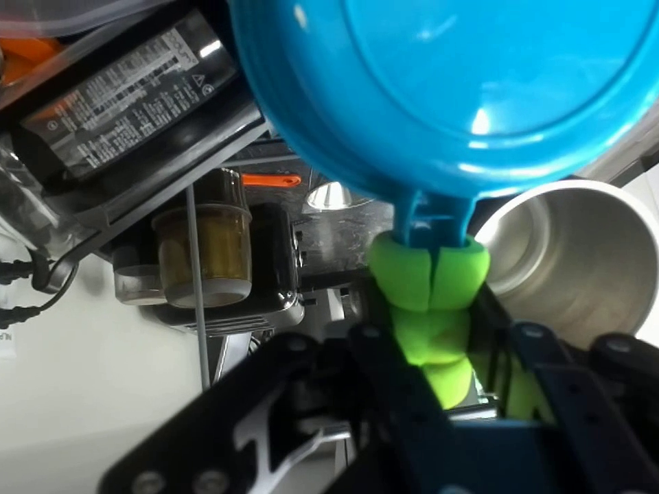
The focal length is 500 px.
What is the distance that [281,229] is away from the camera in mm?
941

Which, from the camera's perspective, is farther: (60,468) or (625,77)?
(60,468)

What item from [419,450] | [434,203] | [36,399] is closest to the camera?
[419,450]

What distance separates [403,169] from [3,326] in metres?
0.512

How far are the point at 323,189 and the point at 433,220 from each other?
55.1 centimetres

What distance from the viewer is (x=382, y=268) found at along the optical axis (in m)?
0.146

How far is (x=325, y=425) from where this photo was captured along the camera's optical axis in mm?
122

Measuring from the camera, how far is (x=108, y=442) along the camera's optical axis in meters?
0.703

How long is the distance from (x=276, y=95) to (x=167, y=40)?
0.172m

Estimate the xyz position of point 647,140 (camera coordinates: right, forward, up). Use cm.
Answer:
(258.0, 406.7, 86.0)

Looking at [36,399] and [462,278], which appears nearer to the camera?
[462,278]

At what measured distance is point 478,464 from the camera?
8.2cm

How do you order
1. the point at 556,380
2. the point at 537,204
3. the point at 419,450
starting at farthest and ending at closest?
the point at 537,204 → the point at 556,380 → the point at 419,450

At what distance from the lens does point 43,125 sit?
0.832ft

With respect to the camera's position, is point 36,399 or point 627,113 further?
point 36,399

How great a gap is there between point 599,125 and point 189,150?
0.528ft

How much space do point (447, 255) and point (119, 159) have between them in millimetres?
146

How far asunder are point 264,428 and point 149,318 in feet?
3.011

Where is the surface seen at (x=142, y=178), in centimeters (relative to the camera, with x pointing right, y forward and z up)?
(-8.0, 21.7, 3.0)

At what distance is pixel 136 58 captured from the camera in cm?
25.8

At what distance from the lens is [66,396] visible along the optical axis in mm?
610

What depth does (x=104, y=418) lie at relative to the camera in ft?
2.307

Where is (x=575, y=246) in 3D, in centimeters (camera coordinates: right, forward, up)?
(13.7, 27.8, 0.0)
